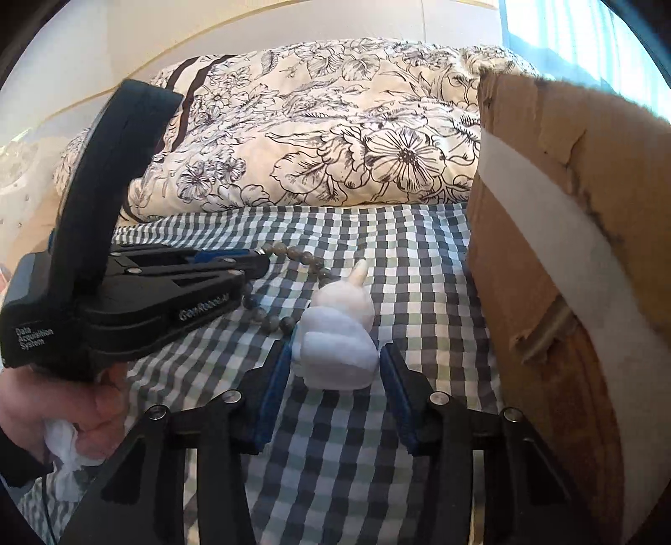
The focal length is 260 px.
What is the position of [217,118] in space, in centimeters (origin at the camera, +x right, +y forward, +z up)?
(-27.2, 46.8, 37.7)

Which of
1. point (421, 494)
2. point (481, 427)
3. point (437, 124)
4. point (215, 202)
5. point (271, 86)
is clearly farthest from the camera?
point (271, 86)

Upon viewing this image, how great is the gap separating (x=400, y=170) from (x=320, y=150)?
0.303ft

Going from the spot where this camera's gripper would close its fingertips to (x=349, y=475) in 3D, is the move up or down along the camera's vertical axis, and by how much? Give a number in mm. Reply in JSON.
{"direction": "down", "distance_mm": 60}

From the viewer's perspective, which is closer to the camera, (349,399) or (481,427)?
(481,427)

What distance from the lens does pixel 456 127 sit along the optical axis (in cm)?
24.9

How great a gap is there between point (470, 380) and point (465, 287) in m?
0.08

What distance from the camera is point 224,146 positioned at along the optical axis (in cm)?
32.7

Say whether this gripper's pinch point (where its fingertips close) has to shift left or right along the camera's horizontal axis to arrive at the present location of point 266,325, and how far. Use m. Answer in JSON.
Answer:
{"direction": "left", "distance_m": 0.051}

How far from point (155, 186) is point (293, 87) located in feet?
1.16

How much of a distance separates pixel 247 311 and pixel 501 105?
0.21 meters

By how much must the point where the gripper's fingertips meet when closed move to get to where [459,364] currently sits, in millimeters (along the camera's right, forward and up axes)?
(74, 8, -13)

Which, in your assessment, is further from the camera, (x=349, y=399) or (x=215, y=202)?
(x=215, y=202)

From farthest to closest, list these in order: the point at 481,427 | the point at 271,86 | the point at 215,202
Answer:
the point at 271,86
the point at 215,202
the point at 481,427

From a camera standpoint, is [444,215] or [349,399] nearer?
[349,399]

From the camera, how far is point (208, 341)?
0.574ft

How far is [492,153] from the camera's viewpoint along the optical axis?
10.4 centimetres

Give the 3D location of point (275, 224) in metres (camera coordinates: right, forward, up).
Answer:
(-0.065, 0.270, 0.061)

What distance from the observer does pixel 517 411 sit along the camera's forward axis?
6.3 centimetres

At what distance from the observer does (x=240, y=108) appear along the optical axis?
463 millimetres

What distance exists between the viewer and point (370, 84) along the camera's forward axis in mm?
371

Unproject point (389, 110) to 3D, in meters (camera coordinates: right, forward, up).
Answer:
(0.077, 0.302, 0.243)

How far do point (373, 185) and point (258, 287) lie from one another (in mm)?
162

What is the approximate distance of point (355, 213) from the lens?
271 mm

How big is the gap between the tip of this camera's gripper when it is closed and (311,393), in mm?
35

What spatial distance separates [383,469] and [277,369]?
7.5 centimetres

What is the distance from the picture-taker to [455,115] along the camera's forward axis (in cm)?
26.6
